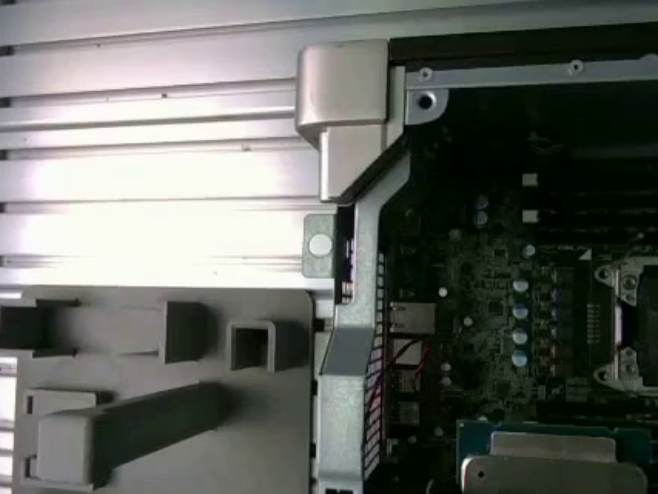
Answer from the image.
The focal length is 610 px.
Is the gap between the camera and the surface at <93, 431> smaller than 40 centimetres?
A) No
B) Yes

B

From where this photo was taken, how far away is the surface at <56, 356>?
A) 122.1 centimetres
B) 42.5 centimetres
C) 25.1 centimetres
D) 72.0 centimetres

B

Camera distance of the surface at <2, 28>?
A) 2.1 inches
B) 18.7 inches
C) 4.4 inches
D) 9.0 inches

B

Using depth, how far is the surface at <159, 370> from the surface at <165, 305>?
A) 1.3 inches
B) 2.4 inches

B

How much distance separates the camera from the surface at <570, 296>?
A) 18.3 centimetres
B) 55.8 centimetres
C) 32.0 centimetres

C

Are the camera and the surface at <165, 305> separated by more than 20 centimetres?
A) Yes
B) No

A

